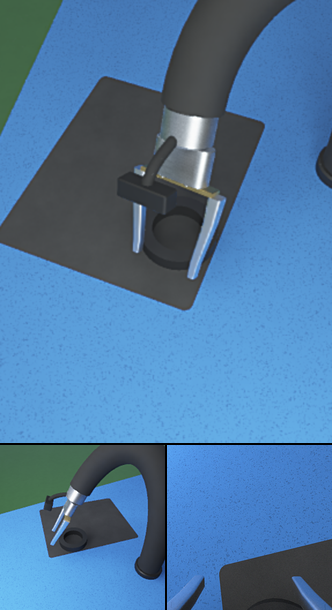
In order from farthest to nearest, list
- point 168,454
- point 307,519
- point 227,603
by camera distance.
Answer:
point 168,454, point 307,519, point 227,603

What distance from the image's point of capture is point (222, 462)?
0.255 metres

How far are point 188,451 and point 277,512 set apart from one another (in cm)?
26.4

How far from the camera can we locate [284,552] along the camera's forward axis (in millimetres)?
170

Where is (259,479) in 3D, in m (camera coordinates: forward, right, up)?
(0.222, 0.017, 0.086)

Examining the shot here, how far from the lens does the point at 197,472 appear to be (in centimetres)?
26.0

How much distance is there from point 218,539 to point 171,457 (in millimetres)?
257

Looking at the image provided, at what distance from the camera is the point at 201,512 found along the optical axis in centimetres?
21.9

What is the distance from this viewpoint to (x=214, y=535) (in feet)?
0.649

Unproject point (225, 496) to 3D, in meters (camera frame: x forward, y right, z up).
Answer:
(0.223, -0.044, 0.056)

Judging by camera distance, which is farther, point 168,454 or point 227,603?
point 168,454

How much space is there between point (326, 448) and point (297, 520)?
0.481 ft

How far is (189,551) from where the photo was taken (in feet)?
0.641

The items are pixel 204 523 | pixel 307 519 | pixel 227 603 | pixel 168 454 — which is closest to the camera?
pixel 227 603

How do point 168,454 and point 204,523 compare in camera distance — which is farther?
point 168,454

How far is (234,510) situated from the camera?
208mm

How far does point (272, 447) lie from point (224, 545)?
0.694 feet

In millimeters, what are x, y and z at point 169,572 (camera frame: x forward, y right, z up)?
(189, -124, -69)

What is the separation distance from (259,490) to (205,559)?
0.466 ft

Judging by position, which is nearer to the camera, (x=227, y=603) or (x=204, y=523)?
(x=227, y=603)

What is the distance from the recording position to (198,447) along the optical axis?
0.950 feet

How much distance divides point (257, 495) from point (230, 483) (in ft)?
0.201

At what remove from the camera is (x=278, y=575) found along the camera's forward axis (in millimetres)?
161
